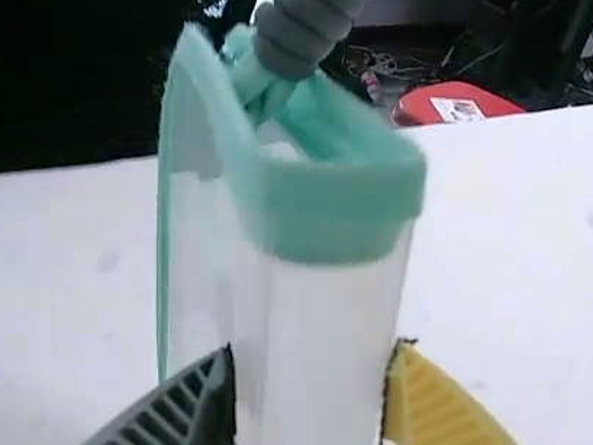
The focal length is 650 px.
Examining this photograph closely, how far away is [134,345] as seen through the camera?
0.325m

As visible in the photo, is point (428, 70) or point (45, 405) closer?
point (45, 405)

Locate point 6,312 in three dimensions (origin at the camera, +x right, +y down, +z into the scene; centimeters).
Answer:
(-14.8, 4.6, 33.0)

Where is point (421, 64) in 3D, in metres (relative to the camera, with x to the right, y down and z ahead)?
(0.424, -0.537, 2.285)

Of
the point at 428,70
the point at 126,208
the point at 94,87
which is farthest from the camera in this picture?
the point at 428,70

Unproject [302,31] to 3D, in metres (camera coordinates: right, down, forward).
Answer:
(0.001, -0.039, 0.138)

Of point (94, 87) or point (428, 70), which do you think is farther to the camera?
point (428, 70)

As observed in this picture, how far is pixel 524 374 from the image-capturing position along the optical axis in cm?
35.1

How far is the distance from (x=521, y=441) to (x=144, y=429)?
0.262 metres

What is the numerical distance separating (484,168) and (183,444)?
17.33 inches

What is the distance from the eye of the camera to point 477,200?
1.546 ft

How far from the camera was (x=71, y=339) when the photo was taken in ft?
1.056

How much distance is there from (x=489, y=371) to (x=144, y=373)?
0.181 m

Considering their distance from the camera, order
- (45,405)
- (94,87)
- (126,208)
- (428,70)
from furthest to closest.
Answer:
(428,70) → (94,87) → (126,208) → (45,405)

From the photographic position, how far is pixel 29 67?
58.3 centimetres

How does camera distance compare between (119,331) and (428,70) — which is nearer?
(119,331)

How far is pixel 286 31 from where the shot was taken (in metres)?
0.137

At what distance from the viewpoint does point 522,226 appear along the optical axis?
0.455 m

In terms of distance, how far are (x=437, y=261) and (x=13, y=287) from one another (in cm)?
24.8

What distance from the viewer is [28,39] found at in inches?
22.11

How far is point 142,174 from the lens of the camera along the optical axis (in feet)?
1.417

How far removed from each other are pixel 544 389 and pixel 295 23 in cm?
27.7

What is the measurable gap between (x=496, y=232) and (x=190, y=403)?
0.367m
